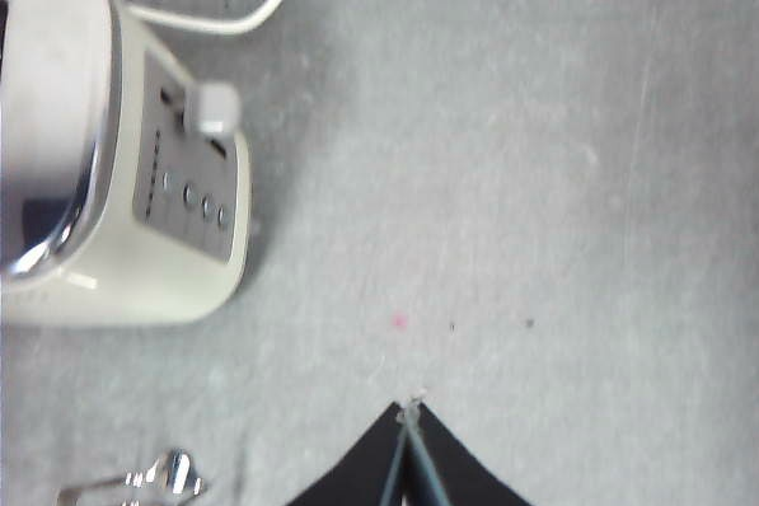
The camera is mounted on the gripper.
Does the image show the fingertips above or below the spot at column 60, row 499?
Above.
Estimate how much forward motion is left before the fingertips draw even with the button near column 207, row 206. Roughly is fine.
Approximately 0.21 meters.
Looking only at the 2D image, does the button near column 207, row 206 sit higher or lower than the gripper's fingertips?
Higher.
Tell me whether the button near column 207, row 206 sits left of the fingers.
Yes
